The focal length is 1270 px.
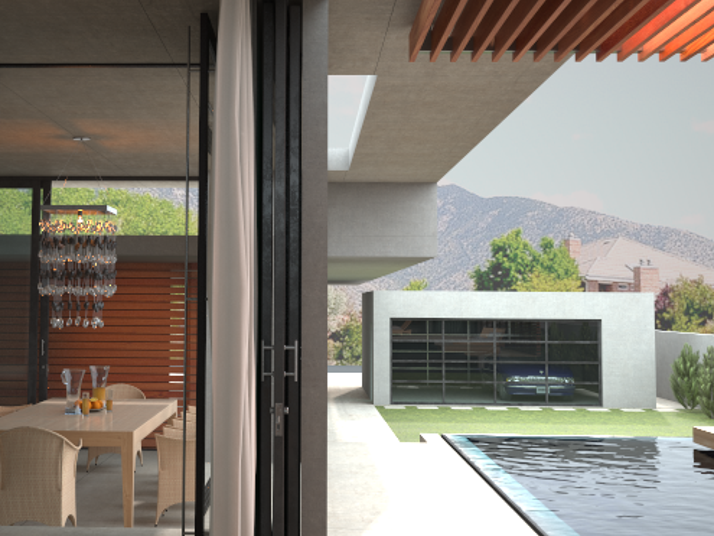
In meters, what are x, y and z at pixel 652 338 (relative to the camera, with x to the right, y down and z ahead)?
(7.12, 1.68, 31.83)

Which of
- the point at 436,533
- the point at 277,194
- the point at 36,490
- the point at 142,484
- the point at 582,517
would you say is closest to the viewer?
the point at 277,194

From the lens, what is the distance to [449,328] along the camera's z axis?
104 ft

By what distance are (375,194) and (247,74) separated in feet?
33.4

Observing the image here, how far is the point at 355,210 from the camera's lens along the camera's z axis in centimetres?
1587

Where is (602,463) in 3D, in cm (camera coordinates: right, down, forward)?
(276, 219, 1495)

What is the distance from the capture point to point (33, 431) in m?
8.95

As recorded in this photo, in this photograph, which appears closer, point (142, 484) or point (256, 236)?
point (256, 236)

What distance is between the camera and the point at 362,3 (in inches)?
251

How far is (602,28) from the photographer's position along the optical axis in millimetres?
6316

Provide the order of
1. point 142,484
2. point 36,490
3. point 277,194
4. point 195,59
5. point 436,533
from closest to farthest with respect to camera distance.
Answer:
point 277,194 < point 195,59 < point 36,490 < point 436,533 < point 142,484

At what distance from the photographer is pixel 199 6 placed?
6.38m

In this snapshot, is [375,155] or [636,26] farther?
[375,155]

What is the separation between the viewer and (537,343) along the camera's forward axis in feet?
105

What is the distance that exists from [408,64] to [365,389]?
28.2 m

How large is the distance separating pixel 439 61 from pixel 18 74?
9.11 ft

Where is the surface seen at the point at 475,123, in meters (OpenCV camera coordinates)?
(0.98, -1.21, 10.70)

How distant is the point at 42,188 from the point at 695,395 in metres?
19.7

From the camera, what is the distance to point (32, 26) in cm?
681

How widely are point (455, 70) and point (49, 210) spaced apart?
4.80 metres

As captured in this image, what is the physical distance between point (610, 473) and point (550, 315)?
17852mm

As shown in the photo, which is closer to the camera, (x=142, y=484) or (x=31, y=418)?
(x=31, y=418)

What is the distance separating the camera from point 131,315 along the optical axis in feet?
61.6
